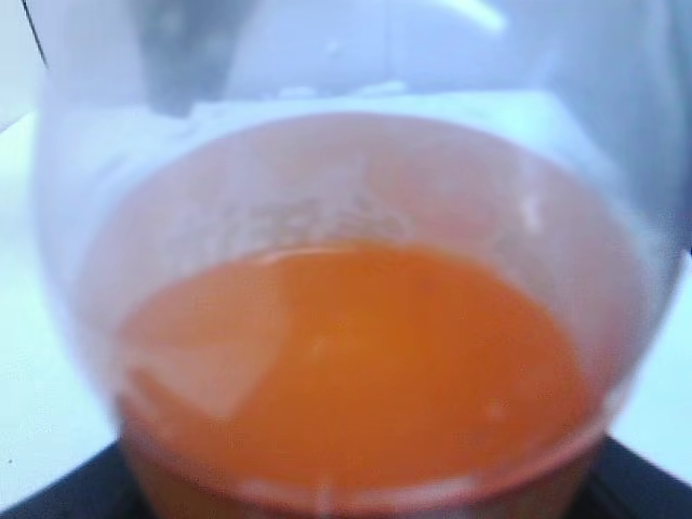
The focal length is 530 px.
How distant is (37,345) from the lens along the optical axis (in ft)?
0.991

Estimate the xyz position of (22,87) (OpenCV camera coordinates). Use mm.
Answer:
(-370, -177, 613)

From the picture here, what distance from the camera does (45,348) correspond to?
0.299 meters

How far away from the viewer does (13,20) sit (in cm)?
58.2

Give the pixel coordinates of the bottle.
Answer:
(347, 325)

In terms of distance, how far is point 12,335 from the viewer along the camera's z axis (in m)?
0.309

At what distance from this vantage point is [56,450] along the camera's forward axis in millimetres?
242

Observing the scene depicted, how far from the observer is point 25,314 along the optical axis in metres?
0.325

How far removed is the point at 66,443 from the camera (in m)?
0.245

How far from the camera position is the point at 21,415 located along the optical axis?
10.23 inches
